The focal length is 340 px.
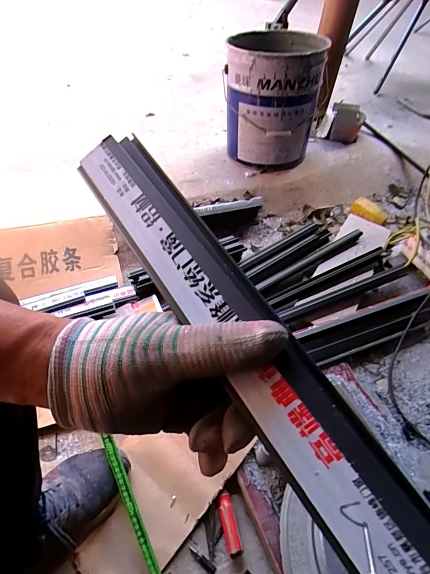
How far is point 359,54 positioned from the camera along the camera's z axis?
181.8 centimetres

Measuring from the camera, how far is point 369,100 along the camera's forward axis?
153.1cm

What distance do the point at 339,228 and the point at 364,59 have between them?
1417 mm

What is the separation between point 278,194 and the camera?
1.033 m

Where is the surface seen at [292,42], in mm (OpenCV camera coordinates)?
(236, -742, 1038)

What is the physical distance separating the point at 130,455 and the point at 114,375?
1.683 ft

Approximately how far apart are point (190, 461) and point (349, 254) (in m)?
0.660

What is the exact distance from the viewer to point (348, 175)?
111.1 centimetres

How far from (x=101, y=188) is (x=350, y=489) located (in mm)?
256

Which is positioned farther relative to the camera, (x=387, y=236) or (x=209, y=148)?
(x=209, y=148)

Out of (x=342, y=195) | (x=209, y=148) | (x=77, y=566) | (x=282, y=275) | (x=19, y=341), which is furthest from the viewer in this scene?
(x=209, y=148)

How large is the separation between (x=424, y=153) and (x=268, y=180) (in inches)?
23.31

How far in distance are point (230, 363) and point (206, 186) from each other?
3.001 feet

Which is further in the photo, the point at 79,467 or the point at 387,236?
the point at 387,236

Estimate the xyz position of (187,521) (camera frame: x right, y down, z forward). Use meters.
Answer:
(-0.045, 0.387, 0.564)

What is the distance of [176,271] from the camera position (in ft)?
0.737

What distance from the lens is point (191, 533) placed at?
1.830 feet

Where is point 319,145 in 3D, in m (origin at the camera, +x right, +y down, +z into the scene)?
(0.360, -0.488, 1.179)

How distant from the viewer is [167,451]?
61.9 centimetres

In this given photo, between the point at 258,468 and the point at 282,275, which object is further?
the point at 282,275

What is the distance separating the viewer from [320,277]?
34.13 inches

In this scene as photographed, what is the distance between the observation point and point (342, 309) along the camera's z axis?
833 mm

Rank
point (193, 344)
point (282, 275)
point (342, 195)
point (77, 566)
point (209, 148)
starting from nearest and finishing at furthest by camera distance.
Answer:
point (193, 344) < point (77, 566) < point (282, 275) < point (342, 195) < point (209, 148)
